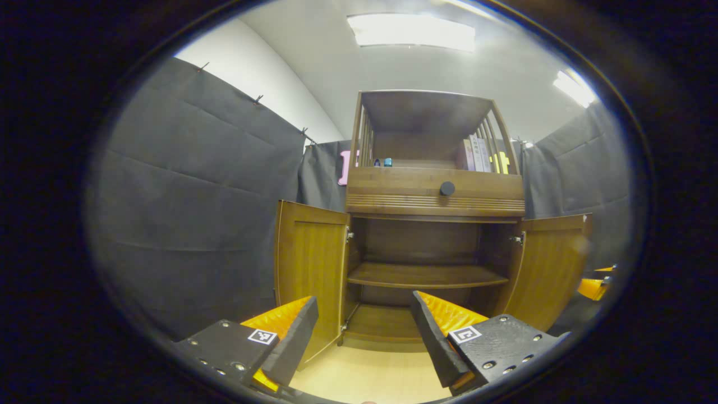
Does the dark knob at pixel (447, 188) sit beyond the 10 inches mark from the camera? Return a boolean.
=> False
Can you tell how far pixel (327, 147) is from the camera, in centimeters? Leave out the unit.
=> 61.8
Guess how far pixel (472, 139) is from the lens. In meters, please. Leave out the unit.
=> 0.265
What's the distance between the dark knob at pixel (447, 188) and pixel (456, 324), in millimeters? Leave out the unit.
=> 184
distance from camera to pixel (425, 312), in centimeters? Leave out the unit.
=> 9.6
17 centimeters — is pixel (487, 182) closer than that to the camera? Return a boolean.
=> False
